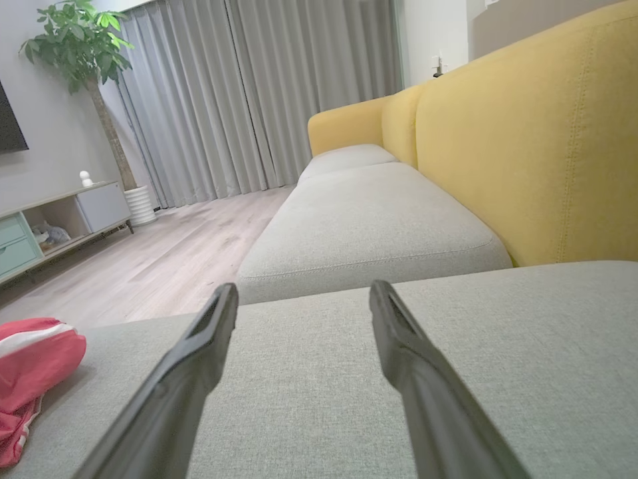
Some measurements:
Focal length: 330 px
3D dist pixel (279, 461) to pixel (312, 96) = 3.62 meters
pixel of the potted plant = (86, 53)
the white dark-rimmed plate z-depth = Not found
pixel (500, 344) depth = 0.29 meters
